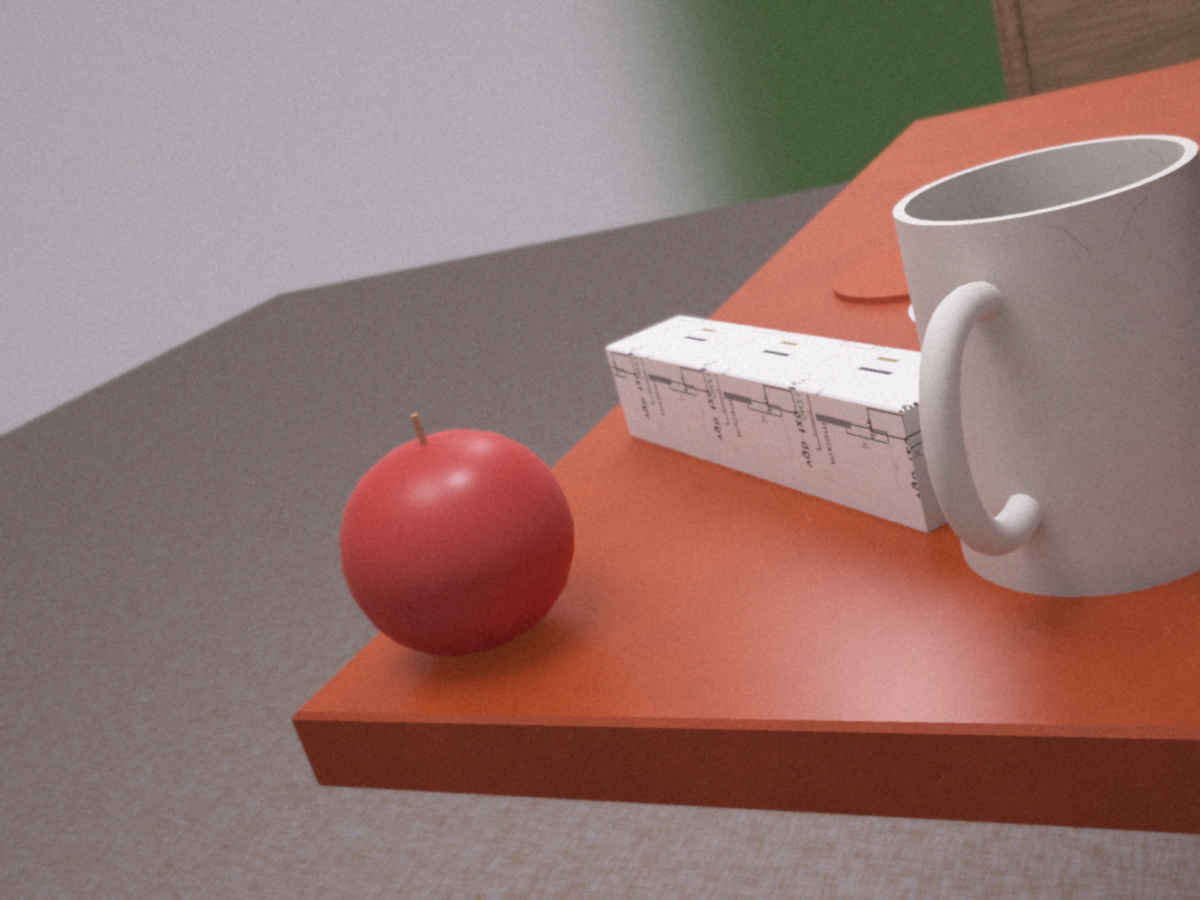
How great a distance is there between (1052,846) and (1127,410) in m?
1.158

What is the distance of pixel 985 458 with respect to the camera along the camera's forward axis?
349mm

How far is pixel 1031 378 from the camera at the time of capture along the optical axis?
0.329 meters

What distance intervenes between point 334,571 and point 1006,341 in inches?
96.67

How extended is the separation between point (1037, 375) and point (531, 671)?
0.174 meters

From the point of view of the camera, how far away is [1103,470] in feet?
1.092

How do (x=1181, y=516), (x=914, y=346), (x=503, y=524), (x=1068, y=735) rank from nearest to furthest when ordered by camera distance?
1. (x=1068, y=735)
2. (x=1181, y=516)
3. (x=503, y=524)
4. (x=914, y=346)

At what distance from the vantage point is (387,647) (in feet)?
1.451

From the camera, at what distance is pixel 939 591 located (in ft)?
1.223

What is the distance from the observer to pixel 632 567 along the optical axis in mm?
447

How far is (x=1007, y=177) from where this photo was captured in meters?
0.381

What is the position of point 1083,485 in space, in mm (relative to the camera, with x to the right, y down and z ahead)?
(127, 9, 336)

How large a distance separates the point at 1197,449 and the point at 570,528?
184 mm

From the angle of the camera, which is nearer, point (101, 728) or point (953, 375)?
point (953, 375)

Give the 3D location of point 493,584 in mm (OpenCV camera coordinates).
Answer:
(-32, 41, 385)

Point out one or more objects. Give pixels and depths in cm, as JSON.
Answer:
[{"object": "mug", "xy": [1063, 362], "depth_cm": 32.4}]

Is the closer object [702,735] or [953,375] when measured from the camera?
[953,375]

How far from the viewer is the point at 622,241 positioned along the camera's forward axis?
5.241 metres
